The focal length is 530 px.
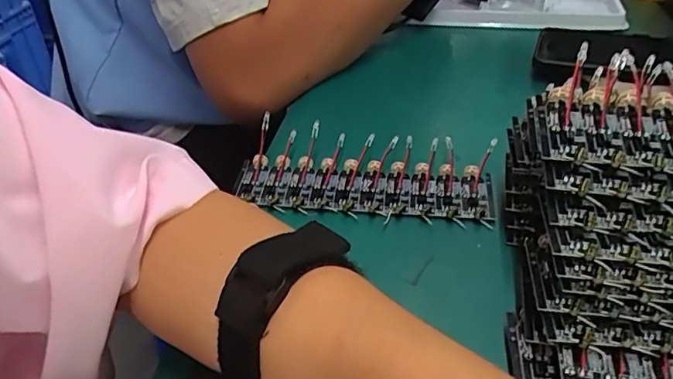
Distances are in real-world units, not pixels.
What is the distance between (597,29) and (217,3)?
373mm

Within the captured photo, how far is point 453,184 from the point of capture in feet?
1.116

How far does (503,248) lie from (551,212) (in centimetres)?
7.5

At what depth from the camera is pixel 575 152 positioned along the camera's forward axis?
23.4cm

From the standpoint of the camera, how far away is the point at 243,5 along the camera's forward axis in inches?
15.78

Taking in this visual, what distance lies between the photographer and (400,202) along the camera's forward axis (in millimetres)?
328

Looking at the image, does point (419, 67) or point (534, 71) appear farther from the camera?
point (419, 67)

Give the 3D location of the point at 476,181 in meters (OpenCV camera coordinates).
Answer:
(0.090, -0.005, 0.341)

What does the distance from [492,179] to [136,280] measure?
22.9 centimetres

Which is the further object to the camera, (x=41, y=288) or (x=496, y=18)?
(x=496, y=18)

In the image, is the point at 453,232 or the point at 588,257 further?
the point at 453,232

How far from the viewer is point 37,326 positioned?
204 mm

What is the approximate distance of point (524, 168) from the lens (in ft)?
0.924

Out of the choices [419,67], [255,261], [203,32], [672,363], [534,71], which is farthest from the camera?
[419,67]

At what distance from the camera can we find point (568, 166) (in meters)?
0.231

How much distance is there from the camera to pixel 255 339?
177mm

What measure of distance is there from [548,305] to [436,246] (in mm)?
93

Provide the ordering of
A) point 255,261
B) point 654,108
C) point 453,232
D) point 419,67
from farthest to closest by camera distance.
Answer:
point 419,67 > point 453,232 > point 654,108 > point 255,261

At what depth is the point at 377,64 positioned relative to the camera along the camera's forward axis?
50.7 cm

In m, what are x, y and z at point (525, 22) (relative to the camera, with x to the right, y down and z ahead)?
(0.199, -0.176, 0.554)

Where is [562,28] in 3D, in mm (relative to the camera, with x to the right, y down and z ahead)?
(221, -158, 516)

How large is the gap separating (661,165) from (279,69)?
0.279m

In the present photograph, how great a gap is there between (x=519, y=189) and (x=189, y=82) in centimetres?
40.2
